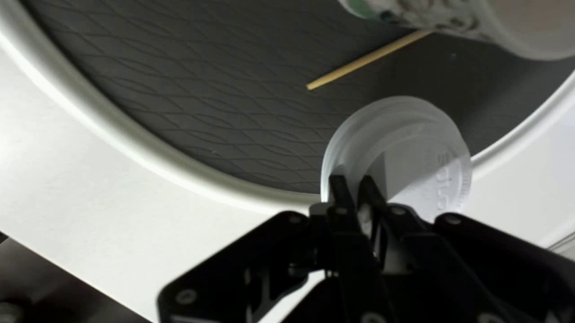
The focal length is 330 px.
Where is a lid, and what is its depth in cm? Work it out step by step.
Location: (413, 135)
Opposite edges: (329, 142), (471, 169)
Apparent size = √((471 - 329)² + (169 - 142)²) = 145 px
Physical size ≈ 7.5 cm
Distance = focal length × physical size / apparent size = 330 × 7.5 / 145 = 17.1 cm
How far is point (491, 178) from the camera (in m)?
0.31
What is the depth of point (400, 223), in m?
0.12
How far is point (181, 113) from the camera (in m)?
0.19
